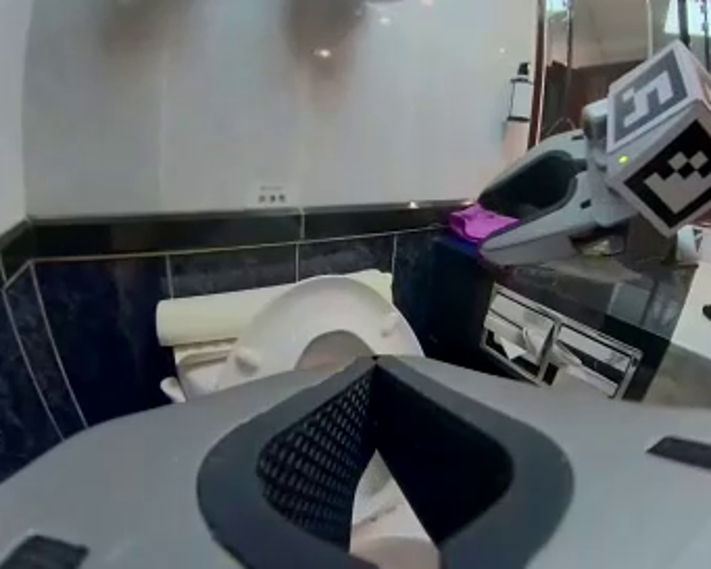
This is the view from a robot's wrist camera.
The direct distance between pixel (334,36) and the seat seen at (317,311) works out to 471mm.
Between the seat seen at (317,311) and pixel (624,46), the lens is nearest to the seat seen at (317,311).
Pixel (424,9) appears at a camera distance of 486mm.
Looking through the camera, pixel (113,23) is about 290mm away.
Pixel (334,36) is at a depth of 443mm.
